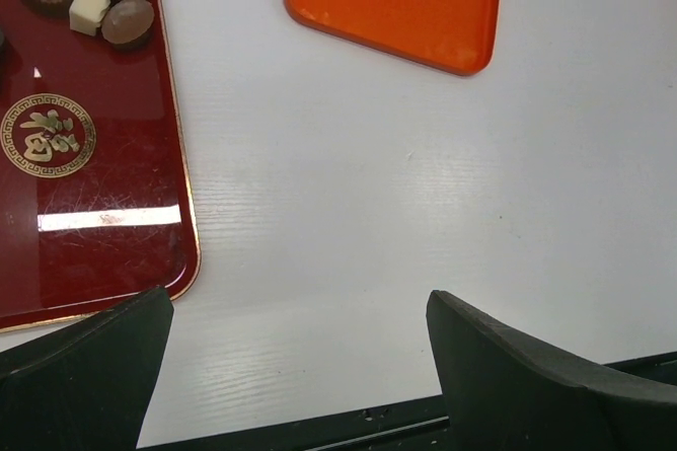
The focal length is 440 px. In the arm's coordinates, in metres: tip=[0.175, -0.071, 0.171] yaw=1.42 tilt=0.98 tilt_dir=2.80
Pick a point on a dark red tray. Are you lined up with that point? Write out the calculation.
Dark red tray: at (30, 233)
Where the gripper would land if lowered straight down: (242, 286)
Gap right in the image ≈ -0.134 m
Gap up in the image ≈ 0.032 m
Image right, in the arm's axes = (cos(yaw), sin(yaw)) = (cos(1.42), sin(1.42)) = (0.150, 0.989)
Image up, in the arm's axes = (-sin(yaw), cos(yaw)) = (-0.989, 0.150)
Move = gap right × image right + gap up × image up = -0.134 × (0.150, 0.989) + 0.032 × (-0.989, 0.150) = (-0.052, -0.128) m
New position = tip + move = (0.175, -0.071) + (-0.052, -0.128) = (0.123, -0.199) m
Length of the move = √((-0.052)² + (-0.128)²) = 0.138 m
Lined up (within 0.02 m)? 0.138 ≥ 0.02, so no
